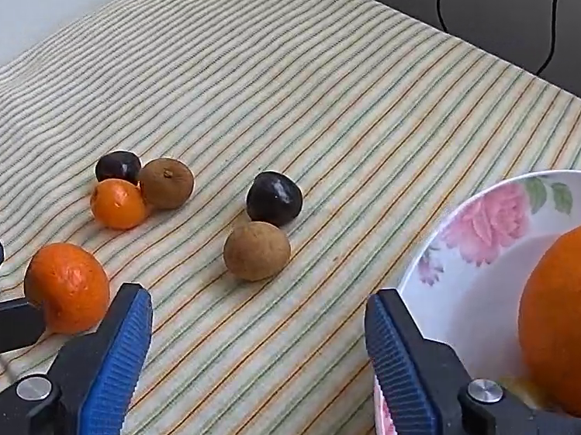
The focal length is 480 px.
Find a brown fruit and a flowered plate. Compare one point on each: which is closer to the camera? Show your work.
Brown fruit: pixel (257, 247), depth ≈ 19.5 cm
Flowered plate: pixel (464, 282), depth ≈ 16.7 cm
Comparison: 16.7 < 19.5
Closer to the camera: flowered plate
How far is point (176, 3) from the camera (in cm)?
38.6
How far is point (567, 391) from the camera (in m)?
0.115
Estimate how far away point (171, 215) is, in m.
0.240
